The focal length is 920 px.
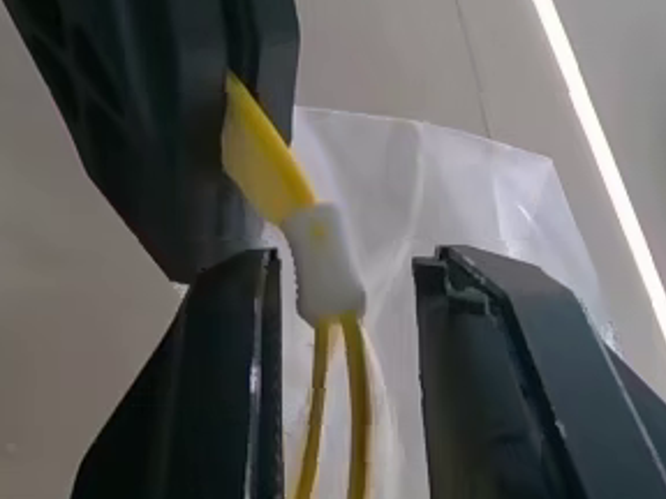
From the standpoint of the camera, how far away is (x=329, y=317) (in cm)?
9.0

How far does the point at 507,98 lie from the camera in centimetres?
35.0

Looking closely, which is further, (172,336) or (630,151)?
(630,151)

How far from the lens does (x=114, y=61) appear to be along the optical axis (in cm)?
9.1

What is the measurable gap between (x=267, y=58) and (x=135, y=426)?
4.4cm

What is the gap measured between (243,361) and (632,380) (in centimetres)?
3.0

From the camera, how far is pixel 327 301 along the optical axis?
8.9 centimetres

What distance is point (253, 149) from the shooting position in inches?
3.78

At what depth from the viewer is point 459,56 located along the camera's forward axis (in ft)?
1.078

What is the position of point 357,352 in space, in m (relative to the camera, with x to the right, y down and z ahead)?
(0.002, 0.010, 0.093)

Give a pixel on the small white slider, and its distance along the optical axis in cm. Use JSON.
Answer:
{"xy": [320, 259], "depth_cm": 8.8}

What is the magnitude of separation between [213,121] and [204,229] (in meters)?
0.016

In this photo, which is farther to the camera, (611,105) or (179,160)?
(611,105)

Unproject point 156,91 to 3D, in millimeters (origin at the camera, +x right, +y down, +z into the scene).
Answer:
(-18, -16, 93)

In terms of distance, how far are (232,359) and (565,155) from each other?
1.061ft

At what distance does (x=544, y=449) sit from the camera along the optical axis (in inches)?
2.64

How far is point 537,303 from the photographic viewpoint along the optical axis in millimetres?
79
